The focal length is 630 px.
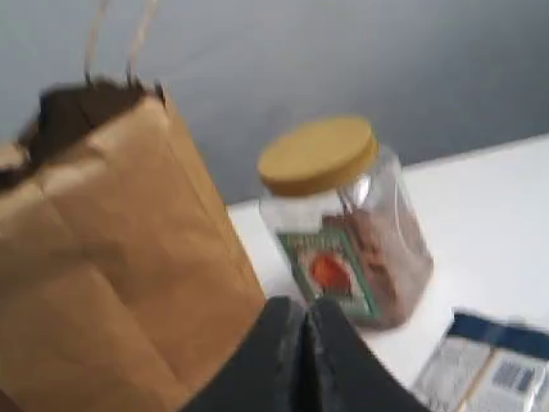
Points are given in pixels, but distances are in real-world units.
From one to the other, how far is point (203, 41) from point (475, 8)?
1.374ft

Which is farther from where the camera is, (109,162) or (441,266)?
(441,266)

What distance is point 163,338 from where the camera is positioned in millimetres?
369

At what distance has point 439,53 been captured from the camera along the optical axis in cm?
96.8

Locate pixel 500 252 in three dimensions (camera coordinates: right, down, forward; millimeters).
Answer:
(200, 41, 555)

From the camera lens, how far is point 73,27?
1.010 m

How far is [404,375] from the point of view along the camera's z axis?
48.1 cm

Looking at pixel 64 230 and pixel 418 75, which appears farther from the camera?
pixel 418 75

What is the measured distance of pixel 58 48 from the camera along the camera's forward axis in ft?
3.379

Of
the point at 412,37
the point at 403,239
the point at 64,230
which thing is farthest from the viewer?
the point at 412,37

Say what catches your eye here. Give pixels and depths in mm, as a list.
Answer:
- spaghetti package (503, 381): 400 mm
- brown paper bag (78, 289): 334 mm

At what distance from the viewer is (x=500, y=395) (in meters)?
0.390

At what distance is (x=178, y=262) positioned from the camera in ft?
1.217

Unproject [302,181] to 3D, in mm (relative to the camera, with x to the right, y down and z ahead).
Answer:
(21, -18, 468)

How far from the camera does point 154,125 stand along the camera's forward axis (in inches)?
13.98

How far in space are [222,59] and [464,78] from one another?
38.6cm

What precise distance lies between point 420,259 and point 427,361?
0.382ft

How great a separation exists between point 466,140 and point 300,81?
29.2cm
